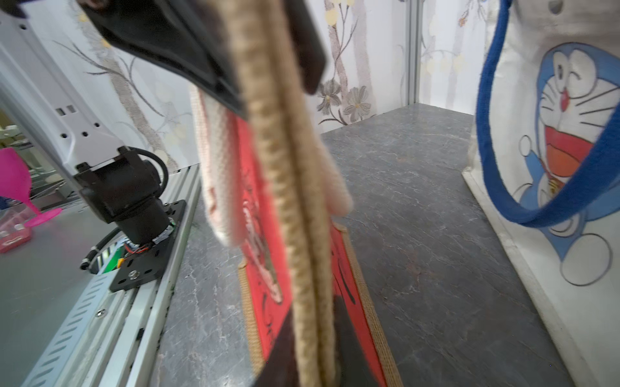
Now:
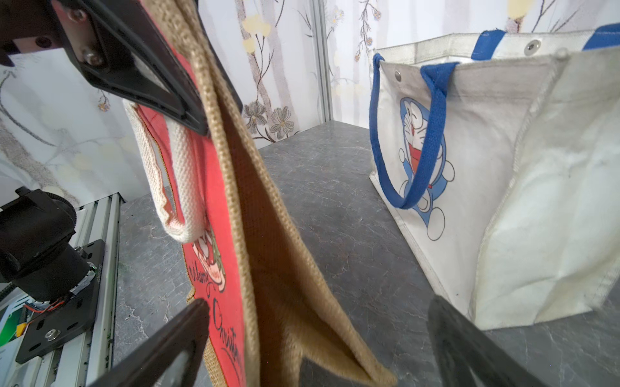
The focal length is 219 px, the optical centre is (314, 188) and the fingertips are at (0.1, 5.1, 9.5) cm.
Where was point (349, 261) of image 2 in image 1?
[421, 279]
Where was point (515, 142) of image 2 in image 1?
out of view
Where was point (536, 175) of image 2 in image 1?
out of view
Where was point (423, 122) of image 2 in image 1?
[598, 84]
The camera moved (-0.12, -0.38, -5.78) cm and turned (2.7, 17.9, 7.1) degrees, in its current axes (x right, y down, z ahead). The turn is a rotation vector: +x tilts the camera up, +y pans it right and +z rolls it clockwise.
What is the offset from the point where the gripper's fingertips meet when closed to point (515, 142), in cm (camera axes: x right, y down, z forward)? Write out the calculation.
Same point in image 1: out of view, so can't triangulate
Depth by eye: about 14.5 cm
Right of the camera: about 13.3 cm
Down from the camera: about -2.8 cm
Offset = (right, down, depth) - fingertips = (13.3, -2.8, 14.5) - (0.1, 5.1, 9.5) = (13.2, -7.9, 5.0) cm
Between the fingers? no
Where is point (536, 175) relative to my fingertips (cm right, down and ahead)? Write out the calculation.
Same point in image 1: out of view, so can't triangulate
Depth by eye: about 15.6 cm
Right of the camera = (x - centre x) * depth / focal length = (536 - 314) * 15.6 / 219 = 15.8 cm
Down from the camera = (y - centre y) * depth / focal length = (175 - 188) * 15.6 / 219 = -0.9 cm
Offset = (right, down, depth) - fingertips = (15.8, -0.9, 15.6) - (0.1, 5.1, 9.5) = (15.7, -6.0, 6.1) cm
Between the fingers? no
